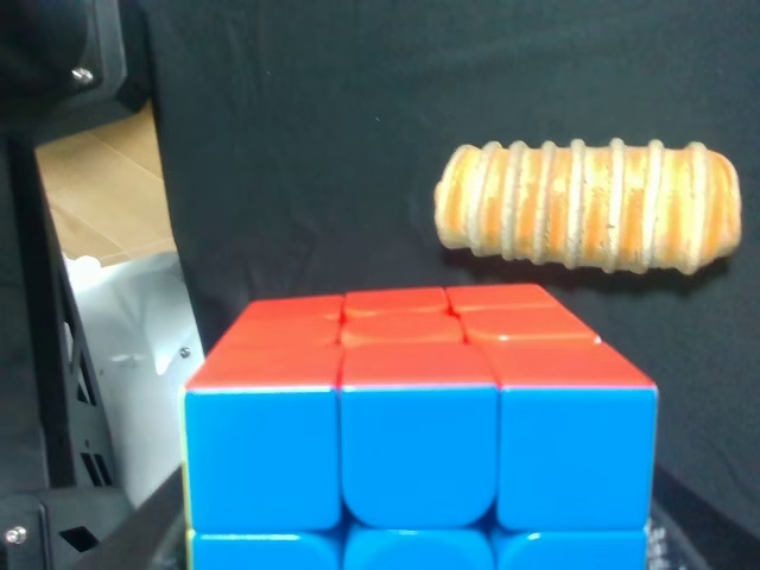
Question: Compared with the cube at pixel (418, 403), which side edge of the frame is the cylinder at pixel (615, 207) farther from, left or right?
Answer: left

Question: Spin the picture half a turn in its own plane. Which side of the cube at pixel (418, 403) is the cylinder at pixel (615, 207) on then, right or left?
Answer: left

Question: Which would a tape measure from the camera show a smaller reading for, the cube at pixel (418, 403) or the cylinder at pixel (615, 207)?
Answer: the cube

